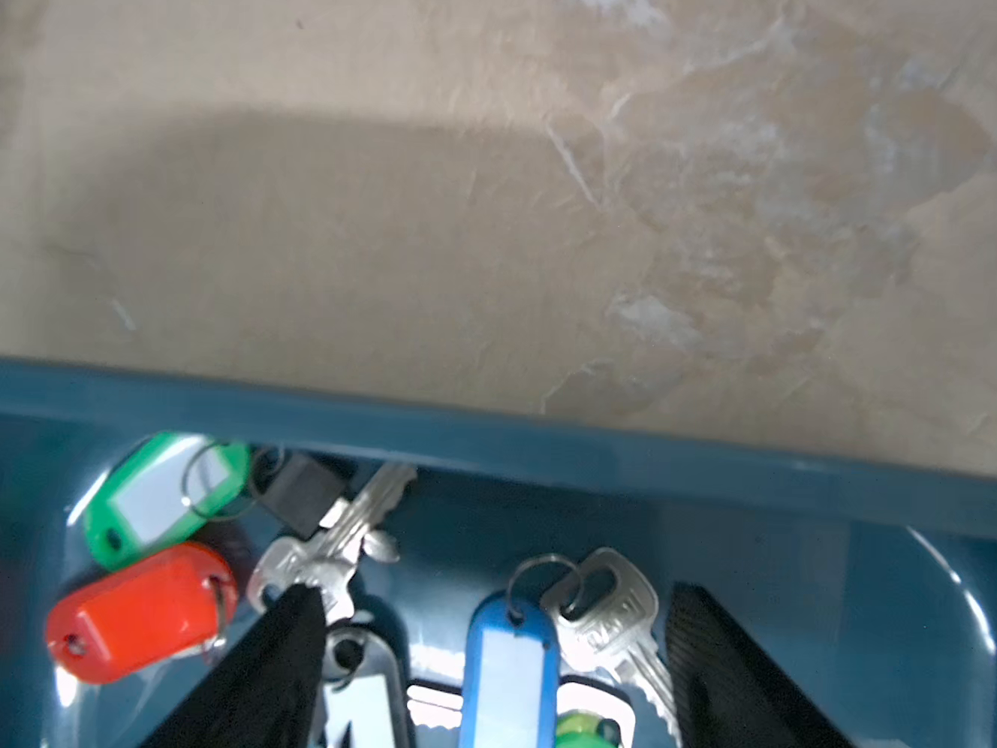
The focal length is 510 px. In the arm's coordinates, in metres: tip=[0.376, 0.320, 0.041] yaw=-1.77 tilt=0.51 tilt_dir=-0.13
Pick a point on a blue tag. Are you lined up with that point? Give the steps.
Blue tag: pixel (510, 668)
Going straight down, the gripper lands at: (501, 565)
Gap right in the picture ≈ 0.003 m
Gap up in the picture ≈ -0.020 m
Picture right, in the arm's axes = (cos(yaw), sin(yaw)) = (cos(-1.77), sin(-1.77)) = (-0.198, -0.980)
Picture up, in the arm's axes = (-sin(yaw), cos(yaw)) = (0.980, -0.198)
Move = gap right * picture right + gap up * picture up = 0.003 * (-0.198, -0.980) + (-0.020) * (0.980, -0.198) = (-0.020, 0.001) m
New position = tip + move = (0.376, 0.320) + (-0.020, 0.001) = (0.356, 0.321) m
Length of the move = sqrt((-0.020)^2 + 0.001^2) = 0.02002 m
Lined up (within 0.02 m)? 0.02002 >= 0.02, so no
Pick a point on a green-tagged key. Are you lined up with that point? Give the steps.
Green-tagged key: pixel (140, 515)
Going straight down, the gripper lands at: (501, 565)
Gap right in the picture ≈ -0.085 m
Gap up in the picture ≈ 0.011 m
Picture right, in the arm's axes = (cos(yaw), sin(yaw)) = (cos(-1.77), sin(-1.77)) = (-0.198, -0.980)
Picture up, in the arm's axes = (-sin(yaw), cos(yaw)) = (0.980, -0.198)
Move = gap right * picture right + gap up * picture up = -0.085 * (-0.198, -0.980) + 0.011 * (0.980, -0.198) = (0.028, 0.081) m
New position = tip + move = (0.376, 0.320) + (0.028, 0.081) = (0.404, 0.401) m
Length of the move = sqrt(0.028^2 + 0.081^2) = 0.086 m
Lined up (within 0.02 m)? 0.086 >= 0.02, so no
